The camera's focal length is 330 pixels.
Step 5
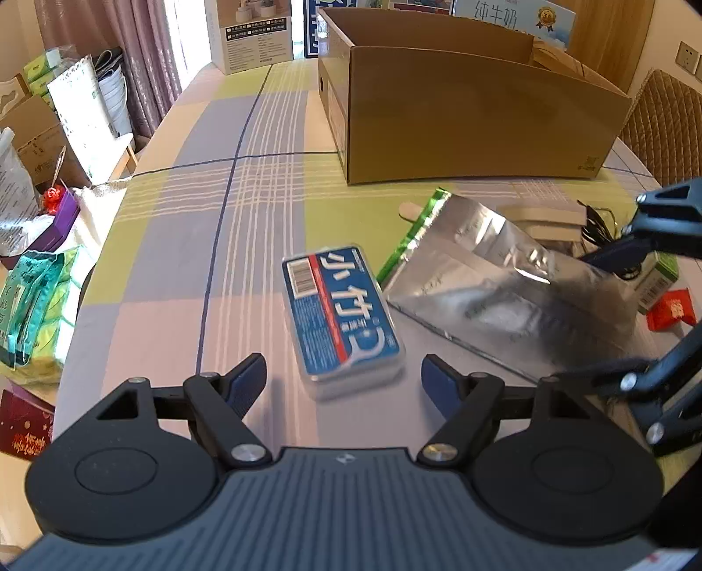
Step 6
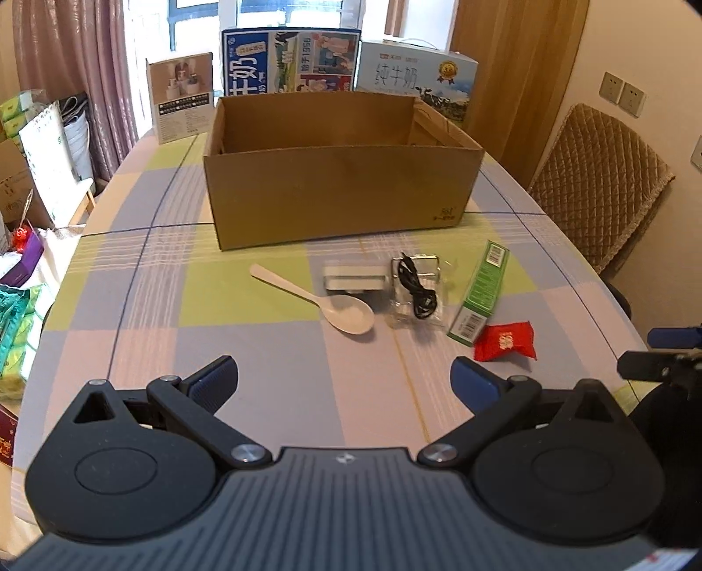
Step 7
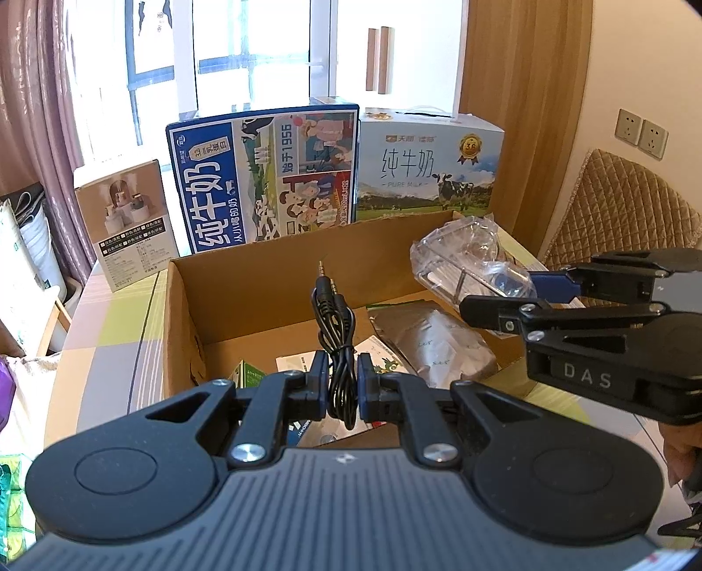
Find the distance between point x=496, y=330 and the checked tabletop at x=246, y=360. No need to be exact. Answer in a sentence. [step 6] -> The checked tabletop at x=246, y=360 lies at a distance from point x=496, y=330 of about 25 cm.
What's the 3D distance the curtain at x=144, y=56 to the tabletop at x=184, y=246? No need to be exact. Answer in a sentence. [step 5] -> Measured point to point, the curtain at x=144, y=56 and the tabletop at x=184, y=246 are 145 cm apart.
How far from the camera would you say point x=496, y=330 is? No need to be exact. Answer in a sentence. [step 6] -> Point x=496, y=330 has a depth from the camera of 31 cm.
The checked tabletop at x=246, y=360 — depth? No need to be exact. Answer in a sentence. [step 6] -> The camera is separated from the checked tabletop at x=246, y=360 by 29 cm.
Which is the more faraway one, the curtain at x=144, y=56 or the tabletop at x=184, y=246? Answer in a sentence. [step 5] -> Of the curtain at x=144, y=56 and the tabletop at x=184, y=246, the camera is farther from the curtain.
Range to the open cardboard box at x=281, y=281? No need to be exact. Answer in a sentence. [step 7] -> The distance between the lens and the open cardboard box at x=281, y=281 is 35 cm.
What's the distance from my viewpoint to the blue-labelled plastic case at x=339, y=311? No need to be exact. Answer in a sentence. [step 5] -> The image puts the blue-labelled plastic case at x=339, y=311 at a depth of 17 cm.
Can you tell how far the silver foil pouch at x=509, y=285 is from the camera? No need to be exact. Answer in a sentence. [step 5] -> The distance between the lens and the silver foil pouch at x=509, y=285 is 17 cm.
